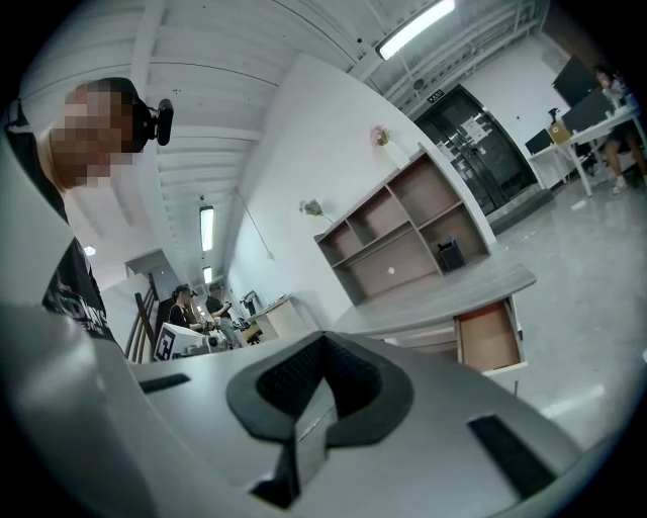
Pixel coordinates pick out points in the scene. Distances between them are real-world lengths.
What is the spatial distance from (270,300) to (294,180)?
5.772ft

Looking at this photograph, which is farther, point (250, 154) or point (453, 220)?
point (250, 154)

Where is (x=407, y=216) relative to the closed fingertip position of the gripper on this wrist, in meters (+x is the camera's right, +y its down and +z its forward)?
(0.365, -0.227, 0.488)

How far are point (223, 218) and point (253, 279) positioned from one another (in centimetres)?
114.0

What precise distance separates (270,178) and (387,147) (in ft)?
3.677

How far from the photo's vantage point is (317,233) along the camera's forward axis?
3.778 ft

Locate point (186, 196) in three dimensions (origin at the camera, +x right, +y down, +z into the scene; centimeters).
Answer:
(-166.6, -72.5, 140.1)

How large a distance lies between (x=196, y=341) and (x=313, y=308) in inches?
55.27

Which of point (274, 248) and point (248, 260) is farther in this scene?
point (248, 260)

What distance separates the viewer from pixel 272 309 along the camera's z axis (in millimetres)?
1234

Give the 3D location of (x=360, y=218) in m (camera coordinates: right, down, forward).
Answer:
(0.211, -0.226, 0.864)

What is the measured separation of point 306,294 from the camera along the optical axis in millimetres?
1509

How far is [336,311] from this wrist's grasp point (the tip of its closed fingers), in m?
1.272

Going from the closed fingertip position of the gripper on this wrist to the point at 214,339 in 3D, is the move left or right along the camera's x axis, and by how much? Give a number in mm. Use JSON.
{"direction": "left", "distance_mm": 161}

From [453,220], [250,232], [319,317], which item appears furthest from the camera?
[250,232]

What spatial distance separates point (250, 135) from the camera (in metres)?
1.160

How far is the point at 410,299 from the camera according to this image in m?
0.582

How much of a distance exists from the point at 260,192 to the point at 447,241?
1.676m

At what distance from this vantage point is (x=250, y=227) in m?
1.898

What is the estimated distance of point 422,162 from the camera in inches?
21.55

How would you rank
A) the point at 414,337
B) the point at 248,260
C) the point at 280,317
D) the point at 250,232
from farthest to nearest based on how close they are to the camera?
1. the point at 248,260
2. the point at 250,232
3. the point at 280,317
4. the point at 414,337

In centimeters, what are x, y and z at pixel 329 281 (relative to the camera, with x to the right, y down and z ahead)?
(3.9, 20.6, 124.0)

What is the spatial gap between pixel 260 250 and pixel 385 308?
1688 mm

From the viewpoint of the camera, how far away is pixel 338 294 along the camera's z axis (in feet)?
4.006

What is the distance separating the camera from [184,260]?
237.6 centimetres

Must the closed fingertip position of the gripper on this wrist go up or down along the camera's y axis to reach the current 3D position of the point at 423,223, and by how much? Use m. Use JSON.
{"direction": "up", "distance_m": 0.216}

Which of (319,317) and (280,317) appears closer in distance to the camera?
(280,317)
